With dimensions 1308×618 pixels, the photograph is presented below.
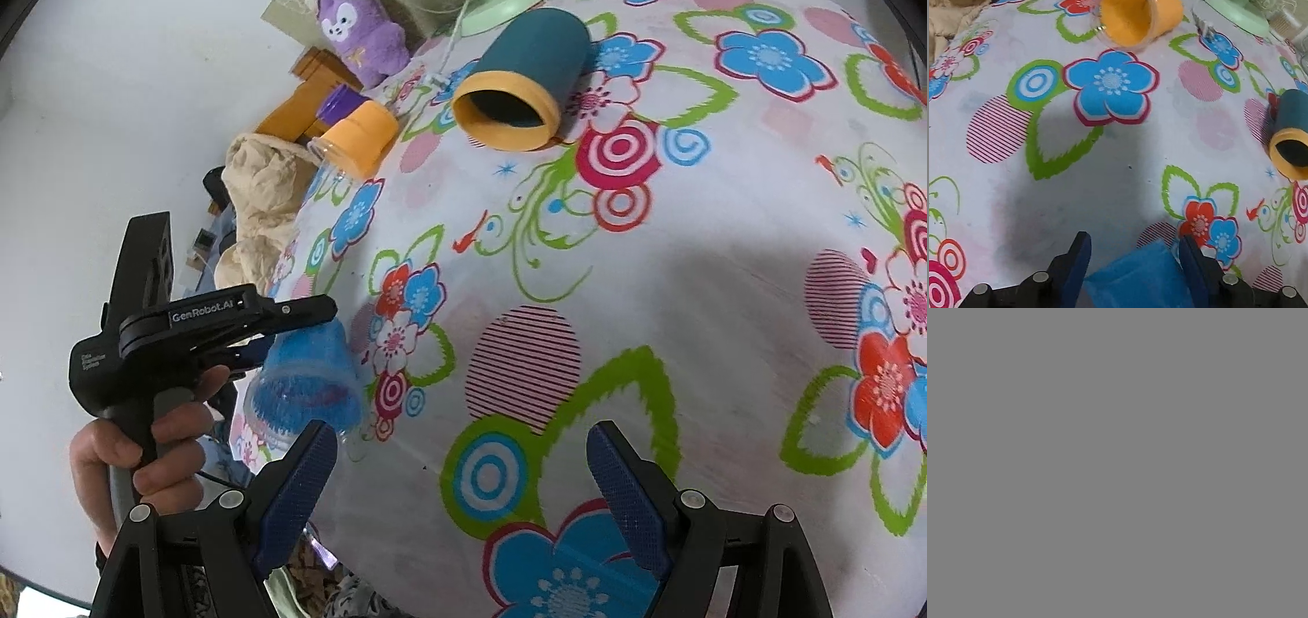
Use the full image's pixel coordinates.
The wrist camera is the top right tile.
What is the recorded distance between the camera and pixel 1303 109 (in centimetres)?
16.7

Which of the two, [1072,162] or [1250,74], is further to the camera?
[1250,74]

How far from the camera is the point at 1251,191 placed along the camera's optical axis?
0.171 m

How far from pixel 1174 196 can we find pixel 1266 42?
385 millimetres

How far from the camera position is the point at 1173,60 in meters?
0.209

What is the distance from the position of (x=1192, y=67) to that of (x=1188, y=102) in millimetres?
52

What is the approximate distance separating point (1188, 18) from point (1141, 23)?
0.104 m

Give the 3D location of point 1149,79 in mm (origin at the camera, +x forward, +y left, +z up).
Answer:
(192, -29, 71)

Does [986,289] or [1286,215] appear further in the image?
[1286,215]

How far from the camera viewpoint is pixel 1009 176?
14.0 centimetres

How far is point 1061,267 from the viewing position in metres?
0.080

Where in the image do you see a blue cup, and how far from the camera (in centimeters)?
[1148,307], 8.9 centimeters

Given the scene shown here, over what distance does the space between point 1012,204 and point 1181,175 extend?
0.131 m

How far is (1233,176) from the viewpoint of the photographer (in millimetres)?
173

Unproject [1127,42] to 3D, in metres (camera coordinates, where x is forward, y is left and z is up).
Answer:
(0.200, -0.008, 0.117)

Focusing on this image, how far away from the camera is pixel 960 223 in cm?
12.0

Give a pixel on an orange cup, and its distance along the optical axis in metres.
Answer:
(1138, 16), 0.207 metres

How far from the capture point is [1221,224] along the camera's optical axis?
155 mm

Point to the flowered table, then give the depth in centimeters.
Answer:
(1027, 183), 14.1 centimeters

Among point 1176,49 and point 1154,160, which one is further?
point 1176,49
